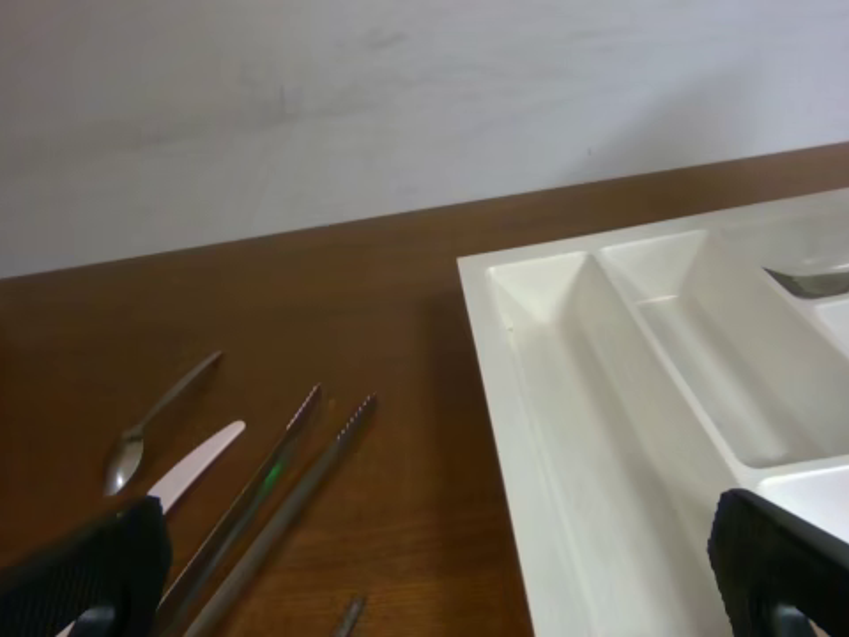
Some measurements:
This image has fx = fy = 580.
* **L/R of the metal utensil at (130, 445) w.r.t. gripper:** Left
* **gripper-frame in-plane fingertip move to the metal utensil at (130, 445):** 7.9 inches to the left, 6.2 inches down
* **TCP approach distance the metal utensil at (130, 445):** 8.7 inches
